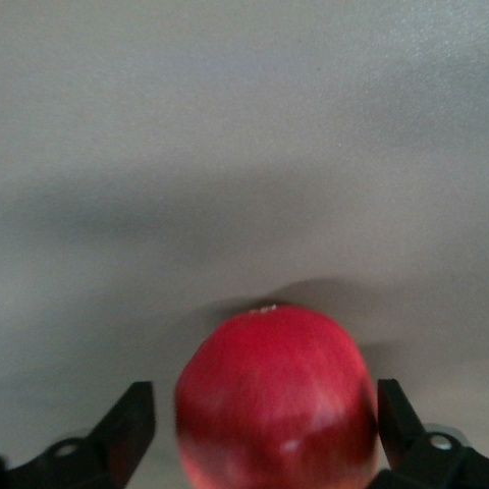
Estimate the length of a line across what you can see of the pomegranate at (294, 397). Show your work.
Physical size ≈ 7.2 cm
Edges: (175, 397), (374, 397)
Size in the image = 374 - 175 = 199 px
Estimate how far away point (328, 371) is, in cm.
13.4
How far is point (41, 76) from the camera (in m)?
0.152
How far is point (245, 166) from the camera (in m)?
0.158
